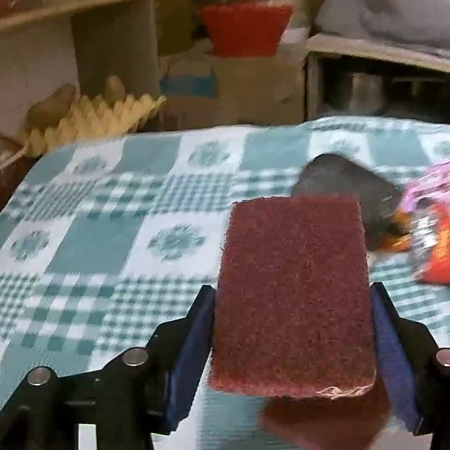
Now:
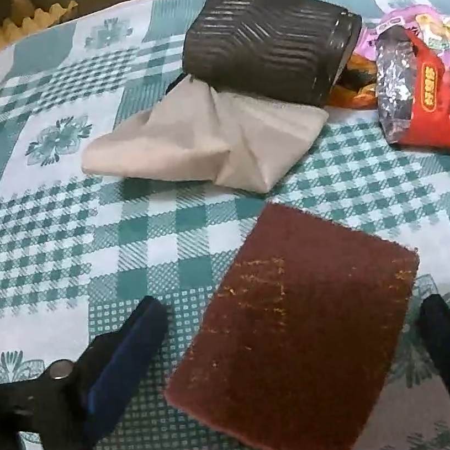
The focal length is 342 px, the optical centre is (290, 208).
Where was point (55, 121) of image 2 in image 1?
[172, 226]
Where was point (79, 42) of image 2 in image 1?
[184, 156]
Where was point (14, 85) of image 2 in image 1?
[128, 180]
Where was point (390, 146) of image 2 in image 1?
[415, 281]
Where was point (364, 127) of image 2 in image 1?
[399, 266]
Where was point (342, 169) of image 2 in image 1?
hidden
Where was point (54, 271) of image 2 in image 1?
hidden
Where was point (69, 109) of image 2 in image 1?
[183, 218]
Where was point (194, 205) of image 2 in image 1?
hidden
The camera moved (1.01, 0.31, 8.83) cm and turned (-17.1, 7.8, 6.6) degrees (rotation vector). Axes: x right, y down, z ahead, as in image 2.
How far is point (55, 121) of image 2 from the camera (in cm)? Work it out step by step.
Same point in image 1: (172, 226)
Lens distortion: too large to triangulate
Depth ≈ 18.4 cm
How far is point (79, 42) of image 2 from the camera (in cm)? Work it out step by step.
Same point in image 1: (184, 156)
Lens distortion: too large to triangulate
Depth ≈ 25.3 cm
